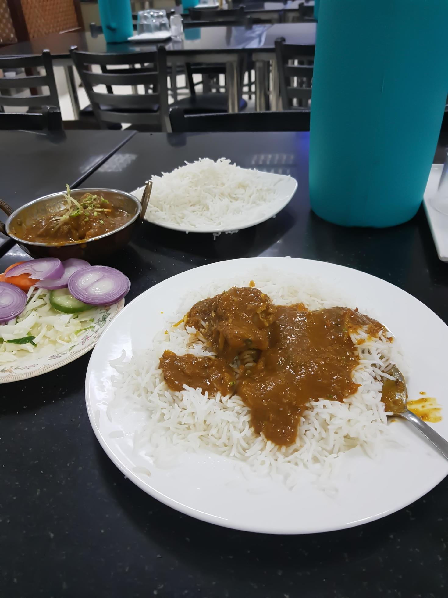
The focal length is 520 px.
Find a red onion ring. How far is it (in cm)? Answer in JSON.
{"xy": [98, 285], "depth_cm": 47.3}
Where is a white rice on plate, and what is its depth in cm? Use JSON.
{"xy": [232, 413], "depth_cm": 37.7}
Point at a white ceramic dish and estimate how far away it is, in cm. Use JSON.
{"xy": [276, 206], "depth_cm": 58.9}
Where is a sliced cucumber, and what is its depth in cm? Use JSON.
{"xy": [67, 302], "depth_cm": 46.9}
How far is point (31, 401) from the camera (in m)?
0.411
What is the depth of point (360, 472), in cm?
32.8
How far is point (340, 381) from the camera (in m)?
0.385
